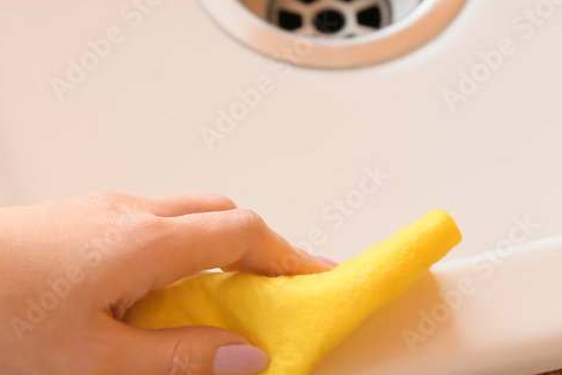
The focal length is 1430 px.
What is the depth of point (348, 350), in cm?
50.8
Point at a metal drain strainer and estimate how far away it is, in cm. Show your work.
Pixel: (329, 4)
Edge pixels: (269, 2), (390, 6)
Size in the image = √((390 − 269)² + (6 − 2)²) = 121 px
Actual size ≈ 6.1 cm
Depth = focal length × actual size ÷ size in the image = 1430 × 6.1 ÷ 121 = 72.1 cm
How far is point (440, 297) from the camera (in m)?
0.518
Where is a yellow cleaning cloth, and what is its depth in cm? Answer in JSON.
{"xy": [249, 310], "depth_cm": 51.2}
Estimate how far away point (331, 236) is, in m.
0.616
